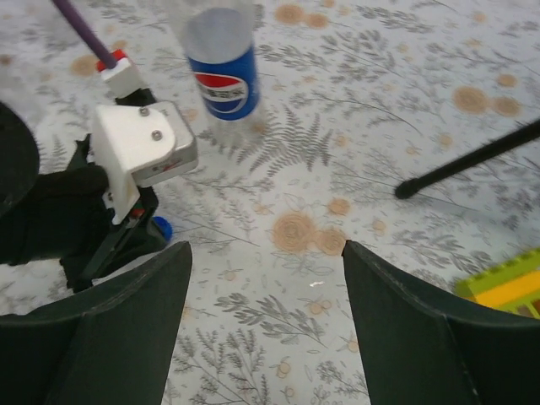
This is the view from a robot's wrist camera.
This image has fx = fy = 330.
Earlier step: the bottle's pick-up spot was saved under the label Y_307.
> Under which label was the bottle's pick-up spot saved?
Y_307
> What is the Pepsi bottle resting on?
the surface with a leaf and flower pattern
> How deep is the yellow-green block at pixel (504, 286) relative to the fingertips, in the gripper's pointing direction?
about 48 millimeters
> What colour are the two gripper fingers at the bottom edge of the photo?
black
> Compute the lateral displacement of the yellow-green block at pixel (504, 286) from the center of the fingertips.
202 millimeters right
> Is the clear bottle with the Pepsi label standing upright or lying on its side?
standing upright
